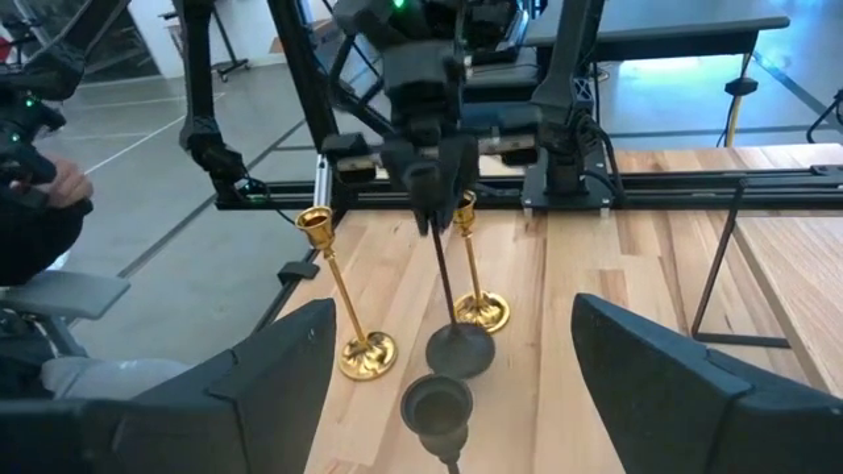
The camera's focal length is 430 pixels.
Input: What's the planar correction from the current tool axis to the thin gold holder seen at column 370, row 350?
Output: 6.3 cm left and 22.8 cm down
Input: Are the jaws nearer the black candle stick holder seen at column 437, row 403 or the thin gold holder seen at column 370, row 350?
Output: Nearer: the black candle stick holder
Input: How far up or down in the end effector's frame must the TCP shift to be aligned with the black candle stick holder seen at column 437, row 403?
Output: 8.7 cm down
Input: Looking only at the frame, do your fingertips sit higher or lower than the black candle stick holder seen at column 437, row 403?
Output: Higher
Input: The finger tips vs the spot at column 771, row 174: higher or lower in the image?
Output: Lower
